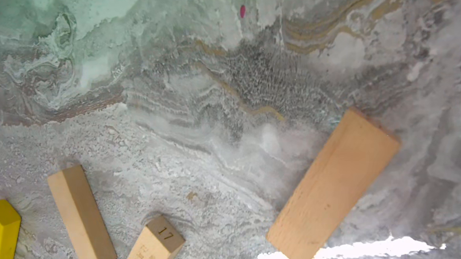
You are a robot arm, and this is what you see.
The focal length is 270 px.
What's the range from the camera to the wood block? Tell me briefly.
It's 4.6 in away.
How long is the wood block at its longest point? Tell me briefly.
2.9 in end to end.
